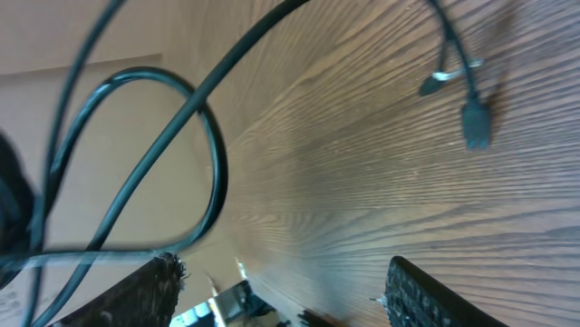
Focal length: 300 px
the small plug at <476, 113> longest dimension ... 3.4 cm
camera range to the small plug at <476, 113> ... 18.8 cm
